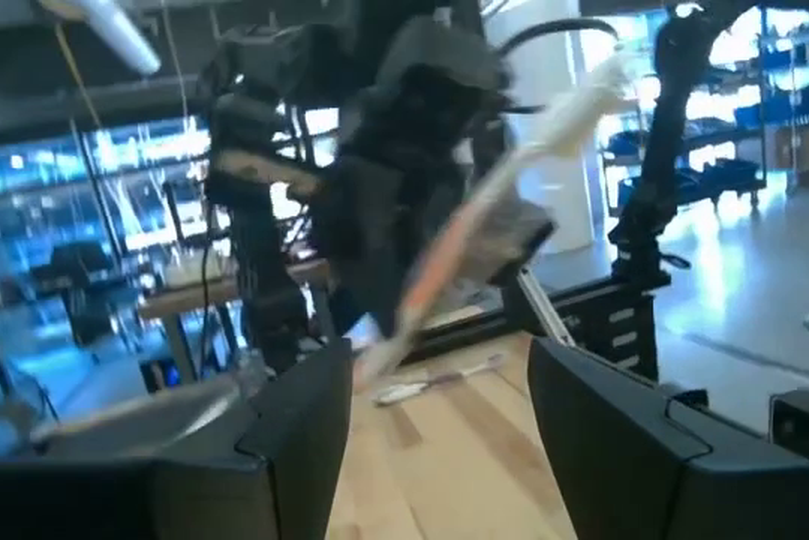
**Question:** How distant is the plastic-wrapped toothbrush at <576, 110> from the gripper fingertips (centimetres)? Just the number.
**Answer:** 8.4

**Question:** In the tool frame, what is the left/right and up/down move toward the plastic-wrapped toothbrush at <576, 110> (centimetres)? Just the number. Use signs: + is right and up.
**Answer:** (4.0, 5.2)

